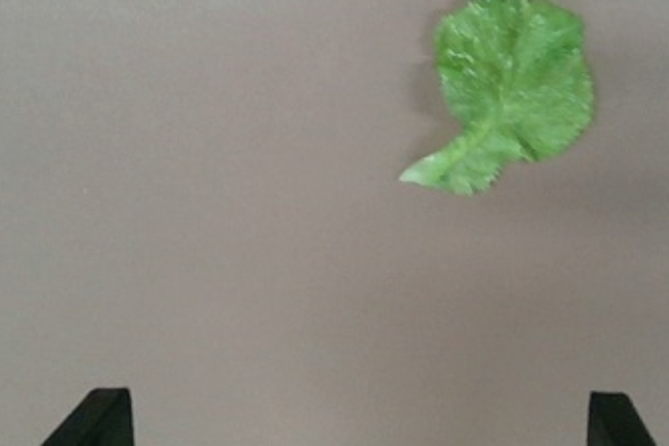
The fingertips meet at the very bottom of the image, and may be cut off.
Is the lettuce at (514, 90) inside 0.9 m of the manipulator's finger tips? yes
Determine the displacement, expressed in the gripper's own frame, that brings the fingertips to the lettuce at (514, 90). 0.087 m right; 0.066 m up; 0.407 m forward
